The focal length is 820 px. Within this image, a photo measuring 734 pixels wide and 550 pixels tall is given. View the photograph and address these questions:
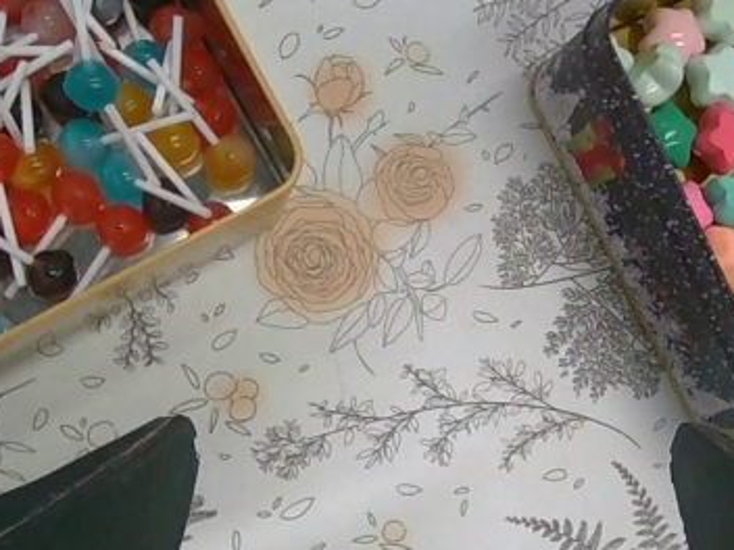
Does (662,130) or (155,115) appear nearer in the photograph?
(155,115)

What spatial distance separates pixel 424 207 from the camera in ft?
0.900

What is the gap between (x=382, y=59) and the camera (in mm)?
278

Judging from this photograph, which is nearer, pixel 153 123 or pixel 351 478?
pixel 153 123

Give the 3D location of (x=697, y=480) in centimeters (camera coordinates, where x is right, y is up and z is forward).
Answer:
(5.5, -3.4, 13.1)

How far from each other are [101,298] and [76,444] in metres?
0.054

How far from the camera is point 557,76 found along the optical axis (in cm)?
26.4

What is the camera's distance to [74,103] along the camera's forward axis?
24.3 cm

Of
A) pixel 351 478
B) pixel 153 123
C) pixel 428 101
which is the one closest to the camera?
pixel 153 123

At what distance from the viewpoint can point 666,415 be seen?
0.923 feet

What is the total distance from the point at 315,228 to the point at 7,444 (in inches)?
4.39

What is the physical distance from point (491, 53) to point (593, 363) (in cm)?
11.3

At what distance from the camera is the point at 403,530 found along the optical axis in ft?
0.852

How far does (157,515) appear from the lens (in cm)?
13.3

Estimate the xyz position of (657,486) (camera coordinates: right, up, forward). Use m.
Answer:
(0.103, -0.075, 0.278)

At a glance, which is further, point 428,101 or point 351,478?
point 428,101

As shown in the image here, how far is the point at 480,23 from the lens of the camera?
286 millimetres

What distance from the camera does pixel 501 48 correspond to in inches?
11.28

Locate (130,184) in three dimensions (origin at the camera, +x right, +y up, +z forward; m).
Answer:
(-0.068, 0.026, 0.245)

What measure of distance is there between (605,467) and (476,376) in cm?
5.7

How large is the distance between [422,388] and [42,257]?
0.394 feet

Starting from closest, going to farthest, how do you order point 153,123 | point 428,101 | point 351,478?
point 153,123, point 351,478, point 428,101

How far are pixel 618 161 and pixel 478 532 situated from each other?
12.8 centimetres
